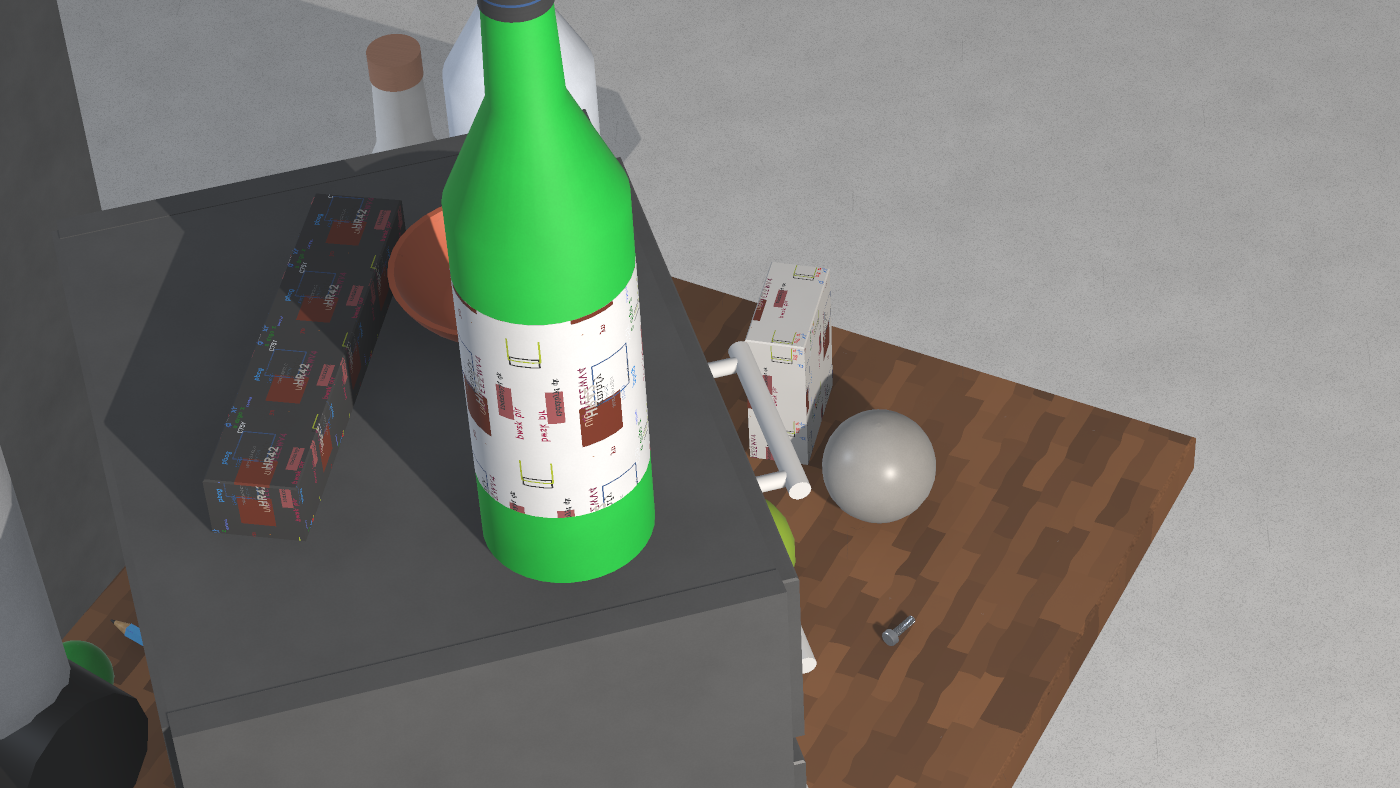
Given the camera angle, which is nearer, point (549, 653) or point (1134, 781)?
point (549, 653)

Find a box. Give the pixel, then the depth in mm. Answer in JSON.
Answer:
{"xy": [793, 353], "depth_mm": 2004}

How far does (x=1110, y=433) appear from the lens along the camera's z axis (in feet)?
6.805

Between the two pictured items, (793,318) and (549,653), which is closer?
(549,653)

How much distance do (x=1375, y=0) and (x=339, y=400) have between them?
2.254 m

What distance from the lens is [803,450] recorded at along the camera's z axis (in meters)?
2.057

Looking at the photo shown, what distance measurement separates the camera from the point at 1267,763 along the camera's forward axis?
2840mm

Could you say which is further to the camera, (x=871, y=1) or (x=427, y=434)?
(x=871, y=1)

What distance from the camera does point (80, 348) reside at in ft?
5.260

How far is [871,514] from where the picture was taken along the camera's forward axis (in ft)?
6.554

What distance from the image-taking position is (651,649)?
1.470 meters

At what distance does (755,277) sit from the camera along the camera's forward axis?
3308 mm

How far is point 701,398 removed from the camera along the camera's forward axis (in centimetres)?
156.0

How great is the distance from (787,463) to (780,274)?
44.3 centimetres

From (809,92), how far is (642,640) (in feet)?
6.863

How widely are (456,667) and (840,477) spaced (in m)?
0.580

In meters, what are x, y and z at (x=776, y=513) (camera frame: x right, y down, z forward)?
(0.044, 0.068, 1.957)

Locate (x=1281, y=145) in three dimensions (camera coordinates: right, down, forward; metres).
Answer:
(0.578, -0.247, 3.416)
